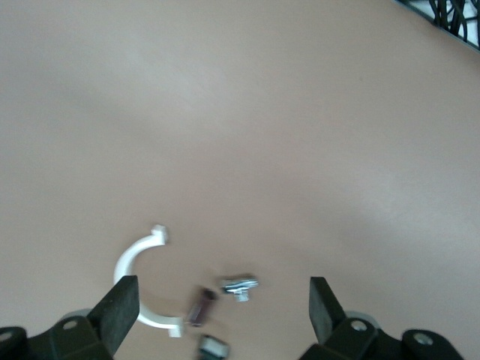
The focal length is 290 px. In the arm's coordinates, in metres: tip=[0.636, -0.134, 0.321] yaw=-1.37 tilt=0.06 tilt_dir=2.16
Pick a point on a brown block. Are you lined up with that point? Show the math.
Brown block: pixel (199, 305)
Where the gripper would land: (246, 199)
Error right in the image ≈ -0.082 m
Error up in the image ≈ -0.178 m
Image right, in the arm's axes = (cos(yaw), sin(yaw)) = (cos(-1.37), sin(-1.37)) = (0.199, -0.980)
Image up, in the arm's axes = (-sin(yaw), cos(yaw)) = (0.980, 0.199)
Move = error right × image right + error up × image up = -0.082 × (0.199, -0.980) + (-0.178) × (0.980, 0.199) = (-0.191, 0.045) m
New position = tip + move = (0.636, -0.134) + (-0.191, 0.045) = (0.445, -0.089) m
Length of the move = √((-0.191)² + 0.045²) = 0.196 m
Lined up (within 0.02 m)? 0.196 ≥ 0.02, so no
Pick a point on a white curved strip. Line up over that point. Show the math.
White curved strip: pixel (124, 260)
Where the gripper would land: (246, 199)
Error right in the image ≈ -0.209 m
Error up in the image ≈ -0.101 m
Image right, in the arm's axes = (cos(yaw), sin(yaw)) = (cos(-1.37), sin(-1.37)) = (0.199, -0.980)
Image up, in the arm's axes = (-sin(yaw), cos(yaw)) = (0.980, 0.199)
Move = error right × image right + error up × image up = -0.209 × (0.199, -0.980) + (-0.101) × (0.980, 0.199) = (-0.141, 0.185) m
New position = tip + move = (0.636, -0.134) + (-0.141, 0.185) = (0.495, 0.051) m
Length of the move = √((-0.141)² + 0.185²) = 0.233 m
Already lined up (within 0.02 m)? 0.233 ≥ 0.02, so no
